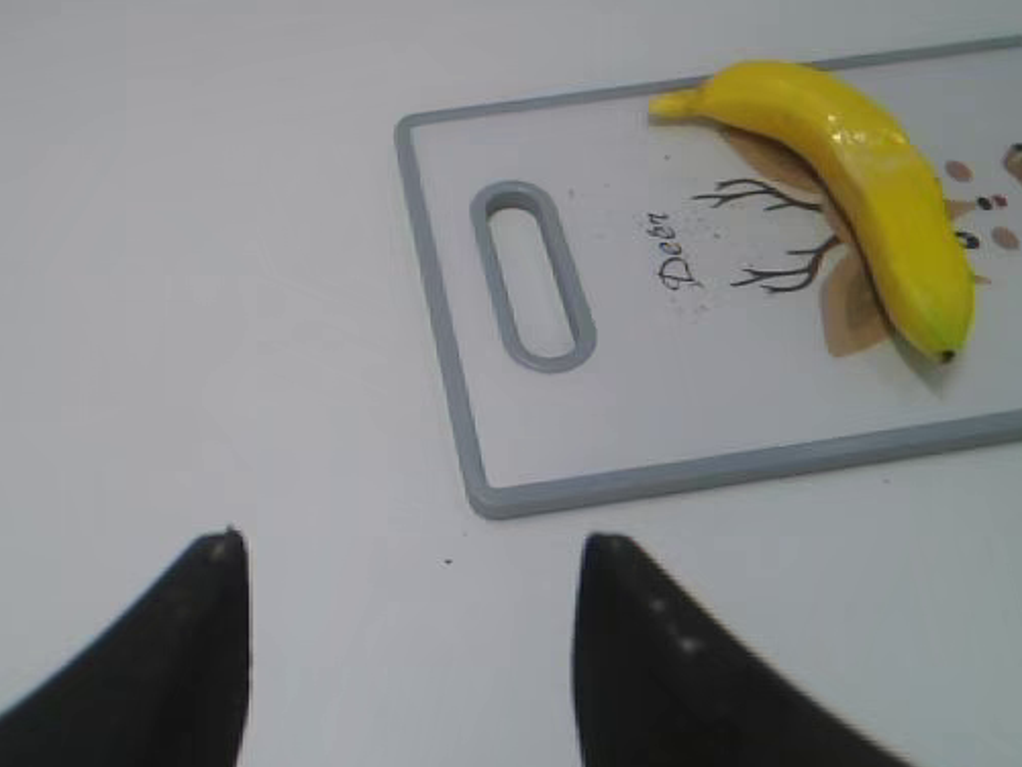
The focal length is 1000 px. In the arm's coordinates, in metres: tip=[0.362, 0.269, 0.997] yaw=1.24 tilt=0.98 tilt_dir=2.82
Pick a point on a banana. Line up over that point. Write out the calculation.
Banana: at (839, 129)
Spot straight below the gripper: below the image
Error right in the image ≈ 0.195 m
Error up in the image ≈ 0.304 m
Image right, in the arm's axes = (cos(yaw), sin(yaw)) = (cos(1.24), sin(1.24)) = (0.325, 0.946)
Image up, in the arm's axes = (-sin(yaw), cos(yaw)) = (-0.946, 0.325)
Move = error right × image right + error up × image up = 0.195 × (0.325, 0.946) + 0.304 × (-0.946, 0.325) = (-0.224, 0.283) m
Target = tip + move = (0.362, 0.269) + (-0.224, 0.283) = (0.138, 0.552) m
Distance to move = √((-0.224)² + 0.283²) = 0.361 m
Already lined up (within 0.02 m)? 0.361 ≥ 0.02, so no
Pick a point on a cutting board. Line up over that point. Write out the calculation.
Cutting board: at (657, 317)
Spot straight below the gripper: below the image
Error right in the image ≈ 0.108 m
Error up in the image ≈ 0.221 m
Image right, in the arm's axes = (cos(yaw), sin(yaw)) = (cos(1.24), sin(1.24)) = (0.325, 0.946)
Image up, in the arm's axes = (-sin(yaw), cos(yaw)) = (-0.946, 0.325)
Move = error right × image right + error up × image up = 0.108 × (0.325, 0.946) + 0.221 × (-0.946, 0.325) = (-0.174, 0.174) m
Target = tip + move = (0.362, 0.269) + (-0.174, 0.174) = (0.188, 0.443) m
Distance to move = √((-0.174)² + 0.174²) = 0.246 m
Already lined up (within 0.02 m)? 0.246 ≥ 0.02, so no
